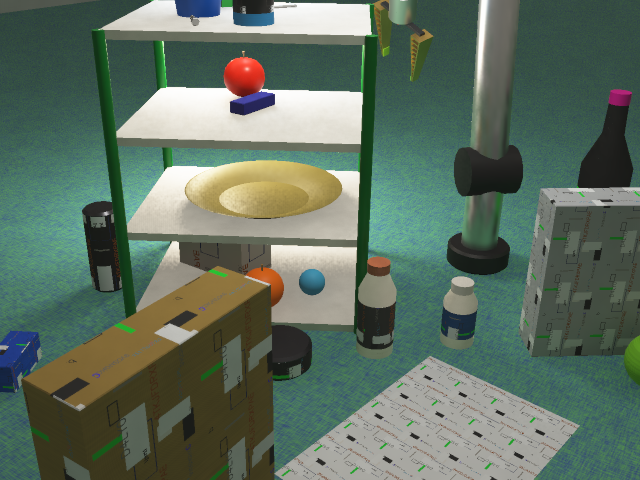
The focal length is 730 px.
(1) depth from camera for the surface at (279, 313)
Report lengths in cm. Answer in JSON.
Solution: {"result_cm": 105.0}
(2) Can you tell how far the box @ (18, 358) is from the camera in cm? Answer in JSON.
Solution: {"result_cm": 89.8}
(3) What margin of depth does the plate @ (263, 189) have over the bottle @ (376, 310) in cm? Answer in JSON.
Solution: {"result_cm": 17.9}
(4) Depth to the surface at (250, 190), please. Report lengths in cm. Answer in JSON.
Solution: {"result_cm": 111.2}
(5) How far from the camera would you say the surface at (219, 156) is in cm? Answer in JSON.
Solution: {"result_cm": 170.2}
